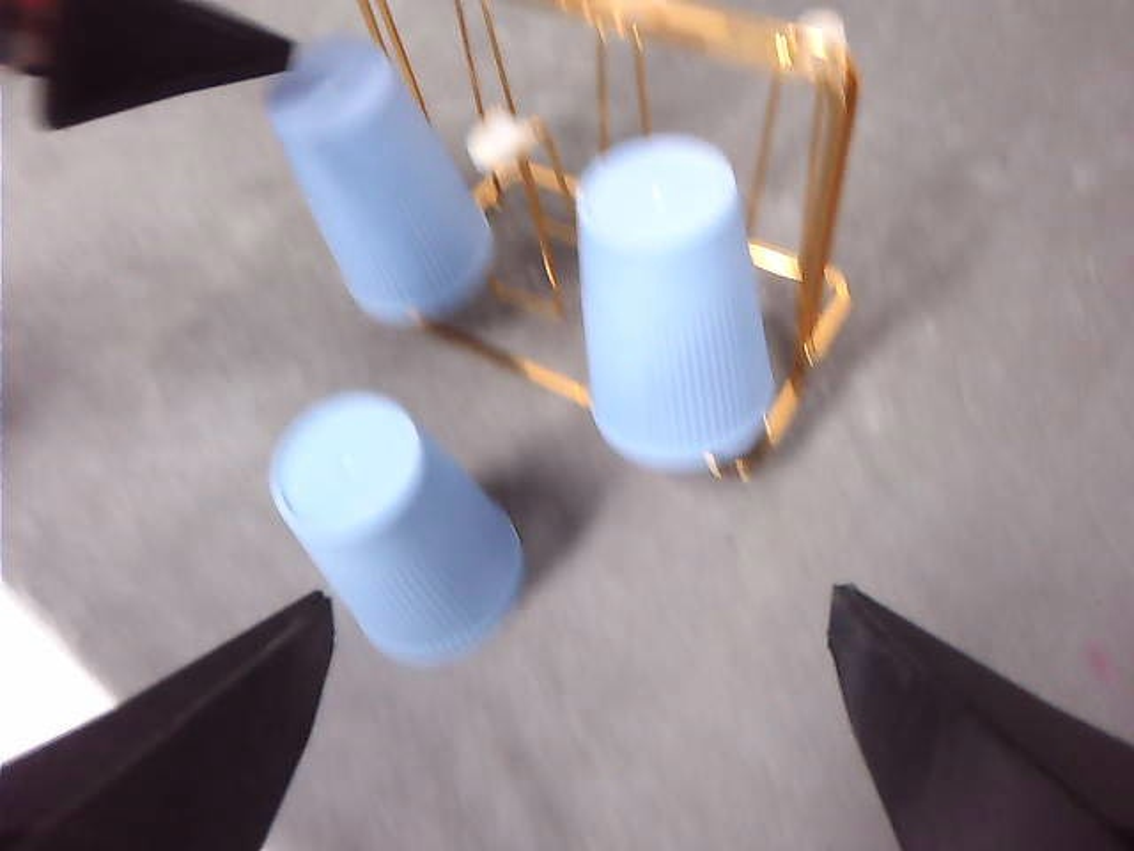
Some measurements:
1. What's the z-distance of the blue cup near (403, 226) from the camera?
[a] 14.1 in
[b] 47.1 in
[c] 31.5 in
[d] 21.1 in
a
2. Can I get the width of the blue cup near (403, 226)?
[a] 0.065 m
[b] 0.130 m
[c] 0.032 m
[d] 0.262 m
a
